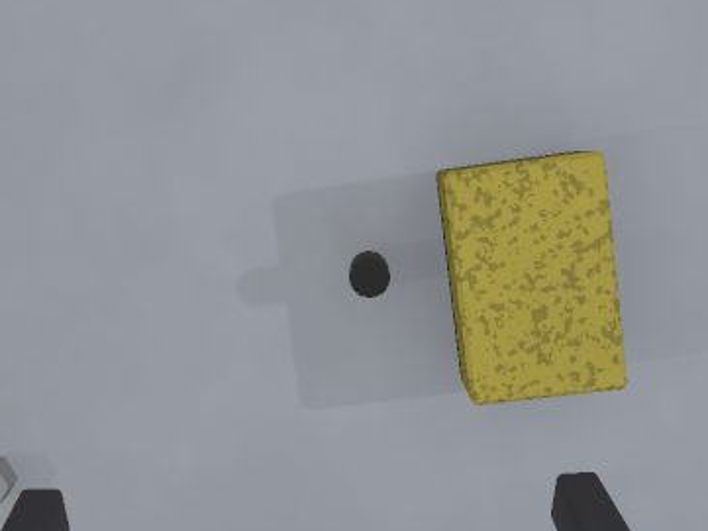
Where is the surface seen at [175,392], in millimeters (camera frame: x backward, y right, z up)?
(-344, -82, -59)

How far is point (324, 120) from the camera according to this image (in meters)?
0.33

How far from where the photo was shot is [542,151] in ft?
1.07

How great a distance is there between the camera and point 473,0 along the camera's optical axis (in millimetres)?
317

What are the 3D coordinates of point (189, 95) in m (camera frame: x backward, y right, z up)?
(-0.323, -0.072, 0.075)

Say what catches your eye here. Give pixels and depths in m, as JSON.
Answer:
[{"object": "cap", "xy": [369, 275], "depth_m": 0.312}, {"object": "sponge", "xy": [532, 277], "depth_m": 0.301}]

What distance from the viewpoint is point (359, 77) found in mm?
322

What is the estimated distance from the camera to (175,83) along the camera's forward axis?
0.32m

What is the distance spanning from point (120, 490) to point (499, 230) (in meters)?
0.21

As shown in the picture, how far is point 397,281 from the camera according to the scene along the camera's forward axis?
33.5cm

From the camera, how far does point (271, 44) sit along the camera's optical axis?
320 millimetres

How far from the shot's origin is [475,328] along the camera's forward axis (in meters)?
0.30
